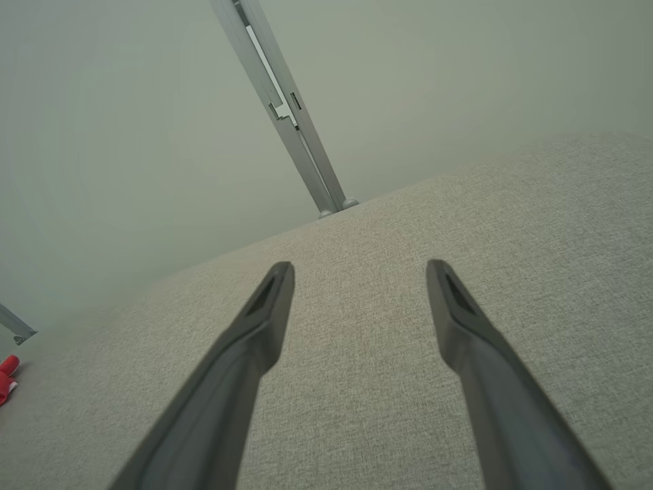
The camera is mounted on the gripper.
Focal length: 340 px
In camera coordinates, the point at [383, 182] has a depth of 722 millimetres.
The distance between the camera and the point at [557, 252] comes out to 253 millimetres.
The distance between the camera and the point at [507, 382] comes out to 65 millimetres.
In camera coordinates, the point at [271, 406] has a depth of 246 millimetres.
